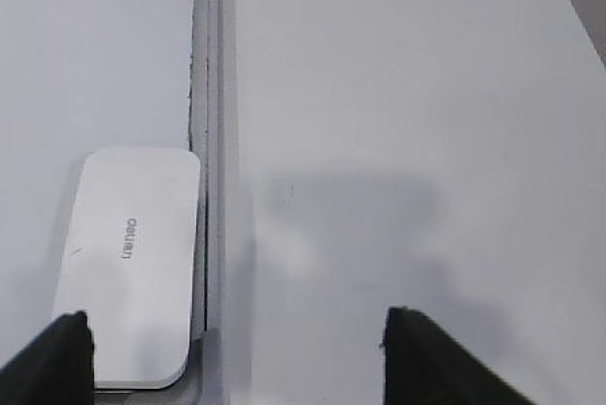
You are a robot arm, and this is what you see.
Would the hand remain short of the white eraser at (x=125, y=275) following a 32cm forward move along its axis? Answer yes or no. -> No.
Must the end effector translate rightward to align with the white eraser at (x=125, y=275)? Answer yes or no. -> No.
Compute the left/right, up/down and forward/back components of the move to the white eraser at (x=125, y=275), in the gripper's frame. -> Left 4.8cm, down 7.6cm and forward 16.3cm.
